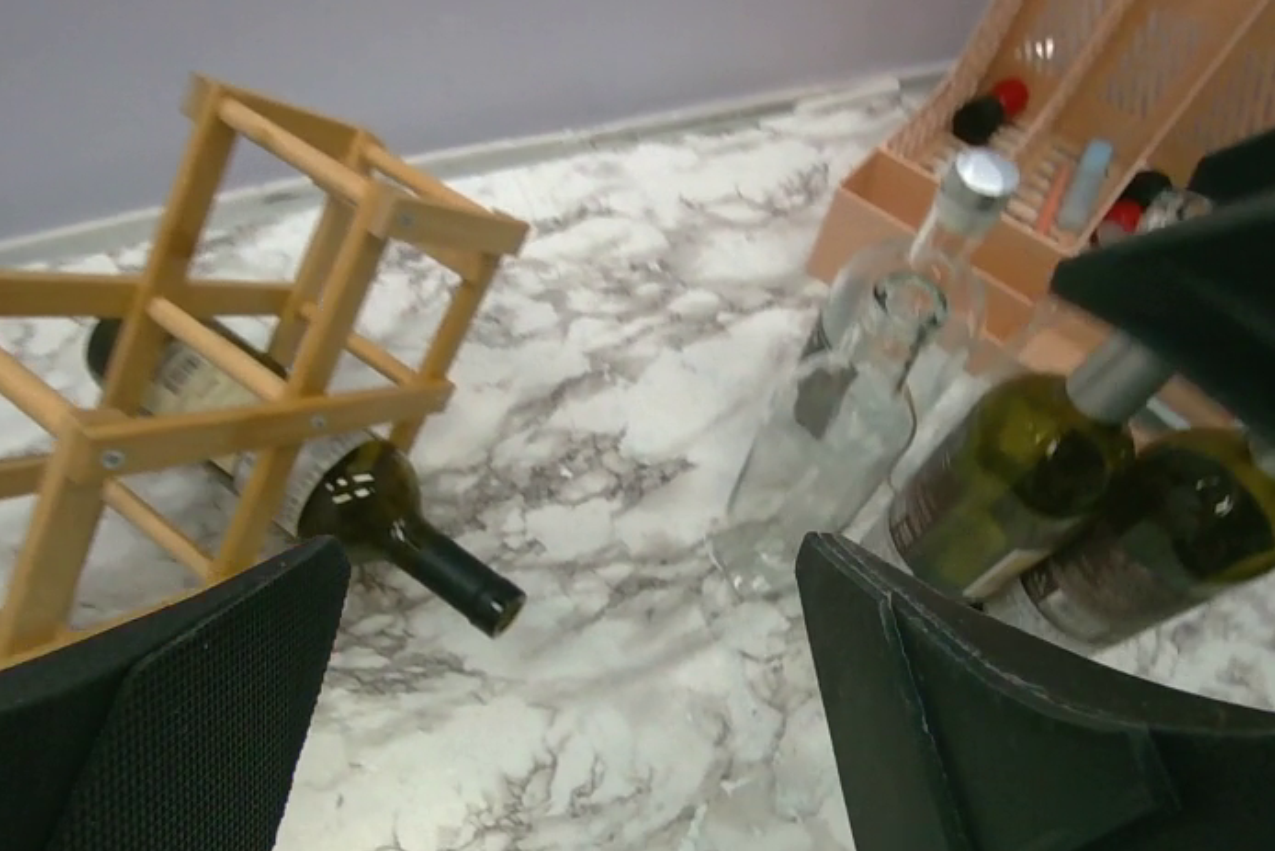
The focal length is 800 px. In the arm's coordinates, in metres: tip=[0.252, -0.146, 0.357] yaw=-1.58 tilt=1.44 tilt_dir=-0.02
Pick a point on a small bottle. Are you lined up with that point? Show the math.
Small bottle: at (1200, 522)
Spot straight below the gripper: (545, 818)
Error right in the picture ≈ 0.277 m
Error up in the picture ≈ 0.091 m
Picture right, in the arm's axes = (cos(yaw), sin(yaw)) = (cos(-1.58), sin(-1.58)) = (-0.009, -1.000)
Picture up, in the arm's axes = (-sin(yaw), cos(yaw)) = (1.000, -0.009)
Move = error right × picture right + error up × picture up = 0.277 × (-0.009, -1.000) + 0.091 × (1.000, -0.009) = (0.089, -0.278) m
Target = tip + move = (0.252, -0.146) + (0.089, -0.278) = (0.341, -0.424) m
Distance to move = √(0.089² + (-0.278)²) = 0.292 m
Lined up (within 0.02 m)? 0.292 ≥ 0.02, so no
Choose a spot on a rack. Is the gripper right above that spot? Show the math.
Rack: at (388, 203)
Spot straight below the gripper: (545, 818)
Error right in the picture ≈ -0.077 m
Error up in the picture ≈ 0.206 m
Picture right, in the arm's axes = (cos(yaw), sin(yaw)) = (cos(-1.58), sin(-1.58)) = (-0.009, -1.000)
Picture up, in the arm's axes = (-sin(yaw), cos(yaw)) = (1.000, -0.009)
Move = error right × picture right + error up × picture up = -0.077 × (-0.009, -1.000) + 0.206 × (1.000, -0.009) = (0.207, 0.075) m
Target = tip + move = (0.252, -0.146) + (0.207, 0.075) = (0.459, -0.071) m
Distance to move = √(0.207² + 0.075²) = 0.220 m
Lined up (within 0.02 m)? 0.220 ≥ 0.02, so no
